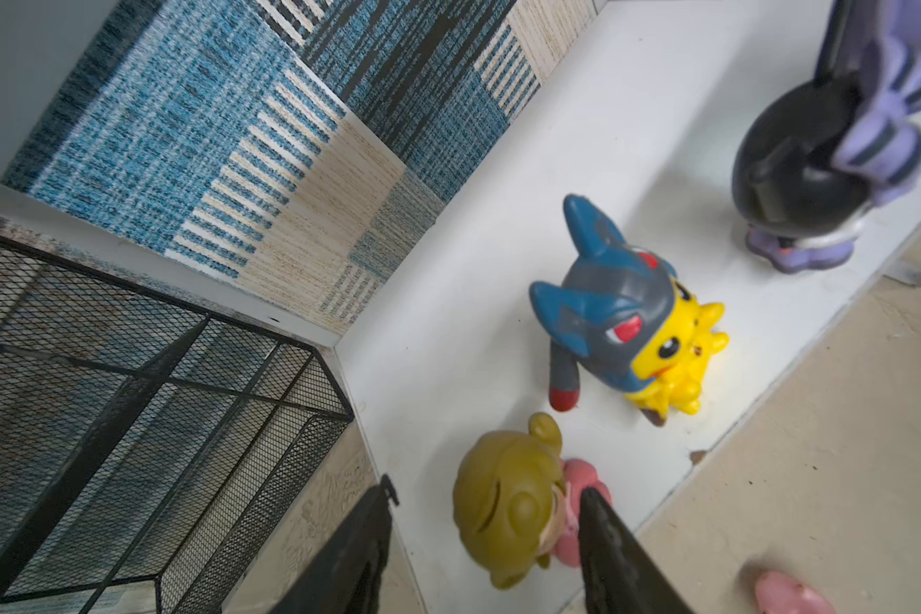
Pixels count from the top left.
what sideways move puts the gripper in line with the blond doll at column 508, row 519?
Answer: Right 0.007 m
